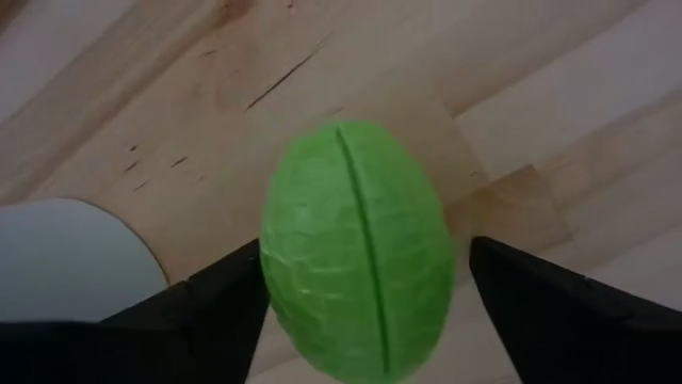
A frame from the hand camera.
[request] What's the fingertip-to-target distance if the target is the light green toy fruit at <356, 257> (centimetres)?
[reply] The distance from the fingertips to the light green toy fruit at <356, 257> is 4 centimetres.
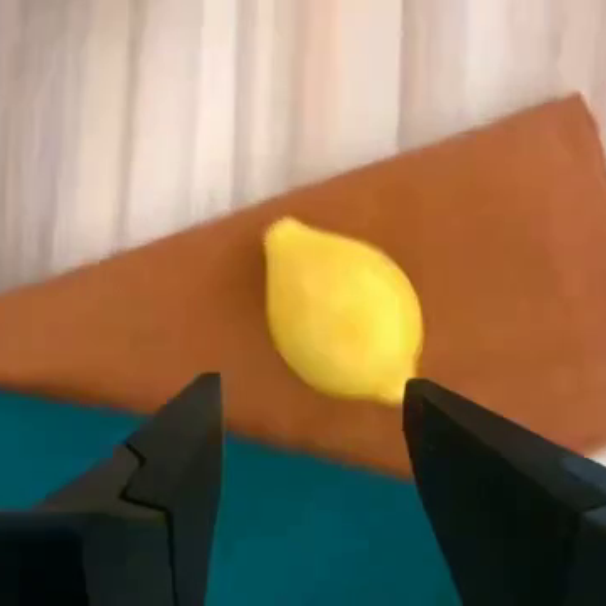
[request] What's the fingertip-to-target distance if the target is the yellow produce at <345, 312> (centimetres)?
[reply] The distance from the fingertips to the yellow produce at <345, 312> is 5 centimetres.
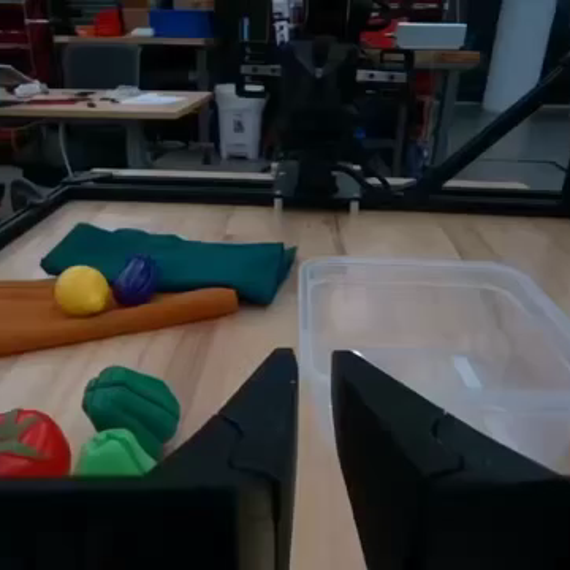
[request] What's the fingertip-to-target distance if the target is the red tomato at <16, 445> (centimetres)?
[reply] The distance from the fingertips to the red tomato at <16, 445> is 21 centimetres.
